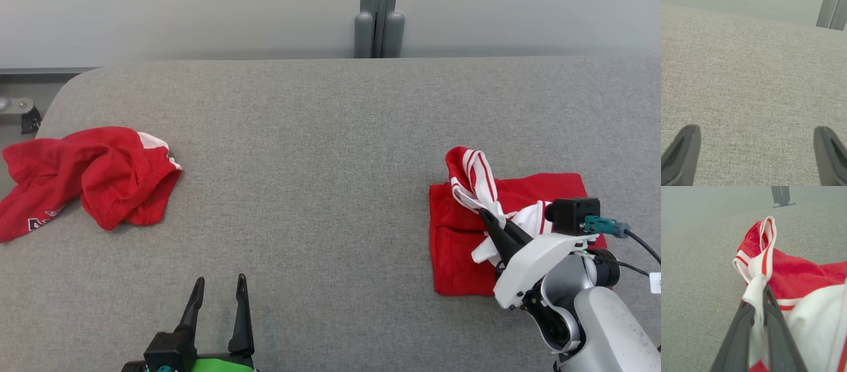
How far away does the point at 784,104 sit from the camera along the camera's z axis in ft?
0.854

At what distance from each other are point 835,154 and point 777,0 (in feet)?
2.267

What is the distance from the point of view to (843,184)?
0.078m

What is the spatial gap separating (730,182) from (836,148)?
11.4 cm

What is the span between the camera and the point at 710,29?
0.375 meters

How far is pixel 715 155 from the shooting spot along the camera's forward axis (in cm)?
20.5

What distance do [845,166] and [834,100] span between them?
198 millimetres

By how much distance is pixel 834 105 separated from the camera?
0.881 ft

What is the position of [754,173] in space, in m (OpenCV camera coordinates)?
(0.000, 0.057, 0.198)

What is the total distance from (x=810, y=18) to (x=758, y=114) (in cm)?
57.1

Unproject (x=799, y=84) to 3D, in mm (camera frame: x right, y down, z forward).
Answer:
(45, -8, 288)

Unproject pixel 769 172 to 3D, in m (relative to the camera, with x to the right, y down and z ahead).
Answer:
(0.011, 0.057, 0.200)

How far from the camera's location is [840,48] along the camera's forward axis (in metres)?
0.382

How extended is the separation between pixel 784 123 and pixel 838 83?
95 millimetres

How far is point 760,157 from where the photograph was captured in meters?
0.209

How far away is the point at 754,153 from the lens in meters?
0.211

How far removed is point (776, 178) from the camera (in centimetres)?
19.6

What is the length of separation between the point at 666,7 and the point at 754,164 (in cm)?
32.0
